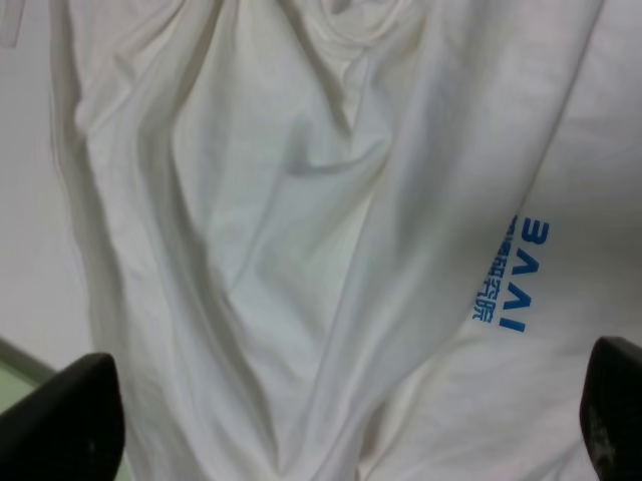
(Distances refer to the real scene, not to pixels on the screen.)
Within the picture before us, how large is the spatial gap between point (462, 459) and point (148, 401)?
0.155 metres

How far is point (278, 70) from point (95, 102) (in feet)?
0.334

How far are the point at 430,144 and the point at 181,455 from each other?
0.192 m

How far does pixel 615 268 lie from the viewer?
278 mm

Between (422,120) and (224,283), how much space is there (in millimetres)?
126

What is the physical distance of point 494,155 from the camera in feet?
0.934

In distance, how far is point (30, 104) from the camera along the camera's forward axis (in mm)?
341

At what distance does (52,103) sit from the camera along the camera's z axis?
1.107 feet

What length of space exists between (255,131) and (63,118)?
109 millimetres

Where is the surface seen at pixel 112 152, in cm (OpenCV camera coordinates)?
(-10.9, -4.5, 32.3)

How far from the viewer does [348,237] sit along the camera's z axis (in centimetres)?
29.3

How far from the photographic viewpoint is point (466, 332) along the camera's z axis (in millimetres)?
283

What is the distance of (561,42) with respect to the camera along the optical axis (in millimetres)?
282

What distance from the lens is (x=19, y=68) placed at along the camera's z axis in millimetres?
344

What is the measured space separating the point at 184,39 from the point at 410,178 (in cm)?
14.0

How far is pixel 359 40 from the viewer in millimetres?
304

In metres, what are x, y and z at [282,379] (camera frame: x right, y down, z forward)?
(-0.019, 0.070, 0.301)

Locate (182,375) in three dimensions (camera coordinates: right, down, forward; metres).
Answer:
(-0.069, 0.069, 0.306)
